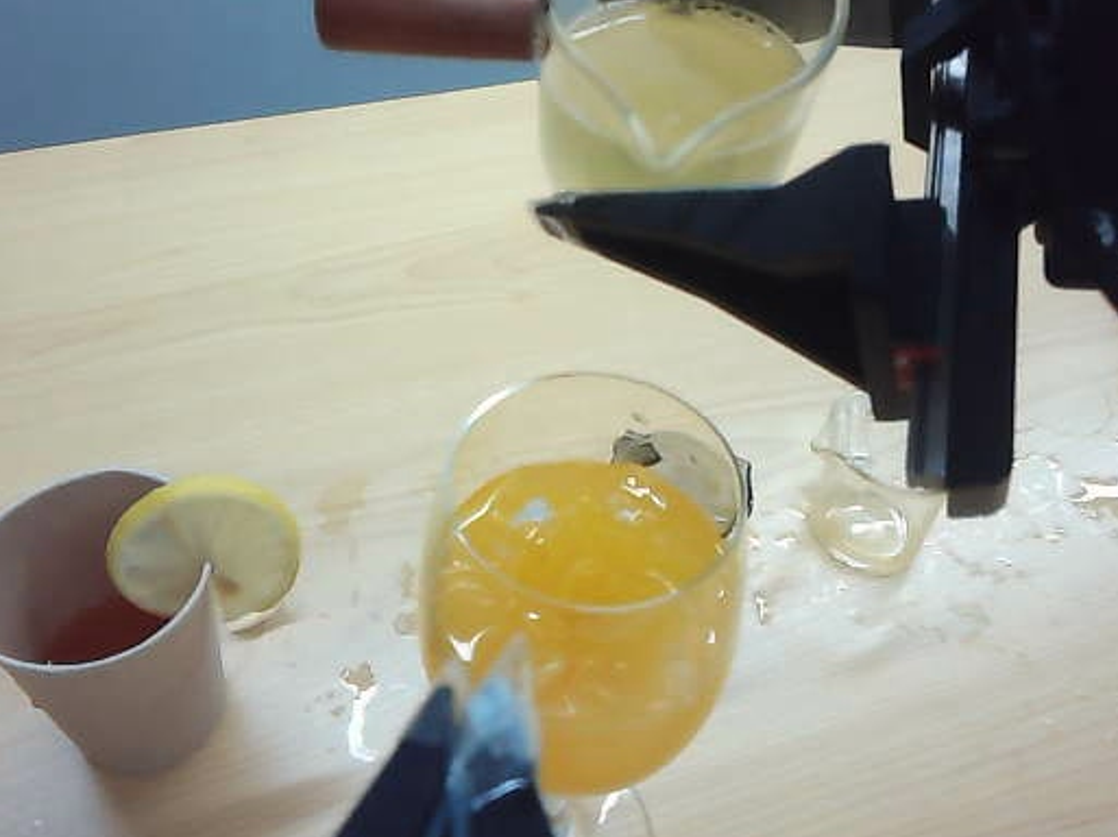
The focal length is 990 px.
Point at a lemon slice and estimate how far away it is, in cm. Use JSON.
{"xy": [208, 546], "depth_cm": 31.3}
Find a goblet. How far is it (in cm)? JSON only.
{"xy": [585, 569], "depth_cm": 23.4}
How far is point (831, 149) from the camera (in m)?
0.691
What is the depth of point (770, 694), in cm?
38.9
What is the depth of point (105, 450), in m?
0.461
